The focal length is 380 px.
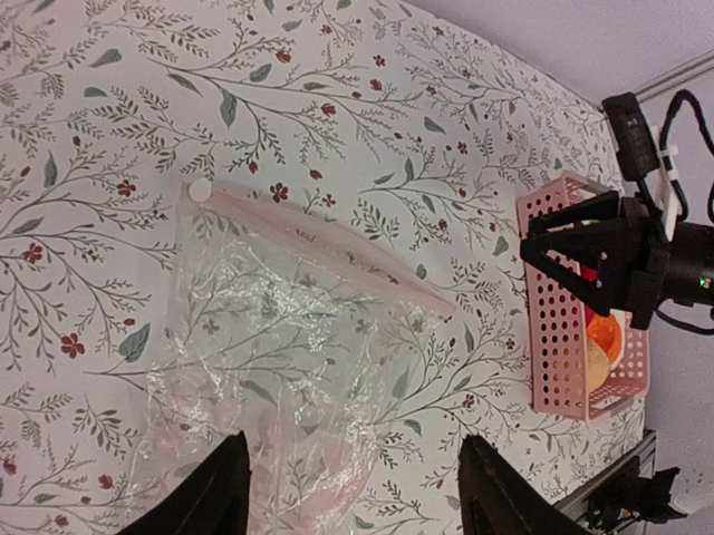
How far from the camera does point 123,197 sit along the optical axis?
25.4 cm

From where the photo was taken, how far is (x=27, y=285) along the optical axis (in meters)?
0.209

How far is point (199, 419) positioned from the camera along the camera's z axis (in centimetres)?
25.1

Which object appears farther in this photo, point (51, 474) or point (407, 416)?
point (407, 416)

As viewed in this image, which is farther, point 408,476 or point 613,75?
point 613,75

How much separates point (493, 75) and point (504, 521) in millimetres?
577

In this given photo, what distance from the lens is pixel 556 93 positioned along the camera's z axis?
58.5 cm

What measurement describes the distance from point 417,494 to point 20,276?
0.392m

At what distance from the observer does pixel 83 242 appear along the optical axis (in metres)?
0.235

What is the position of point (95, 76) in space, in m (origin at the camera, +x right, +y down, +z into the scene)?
(-0.226, -0.163, 0.253)

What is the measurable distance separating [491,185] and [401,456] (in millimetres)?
323

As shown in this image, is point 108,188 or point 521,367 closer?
point 108,188

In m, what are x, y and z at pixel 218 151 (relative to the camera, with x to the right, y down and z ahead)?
(-0.113, -0.094, 0.296)

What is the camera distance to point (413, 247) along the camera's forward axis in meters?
0.366

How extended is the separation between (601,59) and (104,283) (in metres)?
0.832

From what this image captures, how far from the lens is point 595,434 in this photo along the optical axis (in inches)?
18.47

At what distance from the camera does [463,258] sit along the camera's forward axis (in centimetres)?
39.3
